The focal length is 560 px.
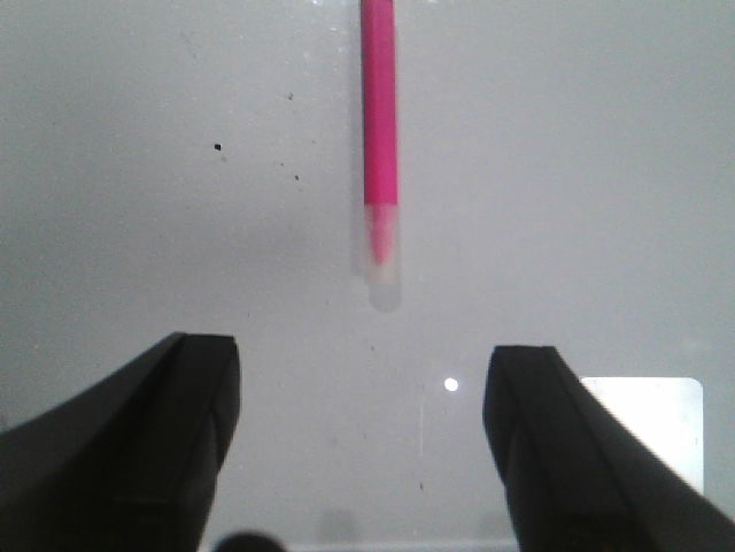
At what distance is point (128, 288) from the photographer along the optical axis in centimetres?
27.2

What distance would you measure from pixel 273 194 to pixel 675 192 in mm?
186

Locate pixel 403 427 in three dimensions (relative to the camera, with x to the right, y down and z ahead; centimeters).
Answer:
(1.6, 8.1, 26.0)

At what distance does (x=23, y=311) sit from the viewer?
274 mm

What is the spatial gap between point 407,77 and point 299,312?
0.405 ft

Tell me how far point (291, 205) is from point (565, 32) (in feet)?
0.503

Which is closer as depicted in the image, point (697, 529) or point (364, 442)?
point (697, 529)

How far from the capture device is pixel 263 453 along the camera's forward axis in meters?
0.263

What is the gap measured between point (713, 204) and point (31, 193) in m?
0.323

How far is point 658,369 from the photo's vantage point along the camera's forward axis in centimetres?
25.5

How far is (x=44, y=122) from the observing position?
0.924 feet

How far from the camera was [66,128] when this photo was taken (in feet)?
0.921

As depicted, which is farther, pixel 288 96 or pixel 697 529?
pixel 288 96

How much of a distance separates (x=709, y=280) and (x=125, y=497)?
0.857ft

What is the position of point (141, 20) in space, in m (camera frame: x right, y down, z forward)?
(-0.113, -0.114, 0.283)

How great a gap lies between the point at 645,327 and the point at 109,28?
29.4cm

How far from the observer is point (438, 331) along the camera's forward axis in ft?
0.859

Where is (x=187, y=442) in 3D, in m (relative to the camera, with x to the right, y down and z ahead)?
(-0.026, 0.028, 0.083)

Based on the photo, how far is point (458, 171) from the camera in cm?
26.6

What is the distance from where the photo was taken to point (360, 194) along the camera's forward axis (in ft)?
0.880

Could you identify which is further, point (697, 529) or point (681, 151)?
point (681, 151)
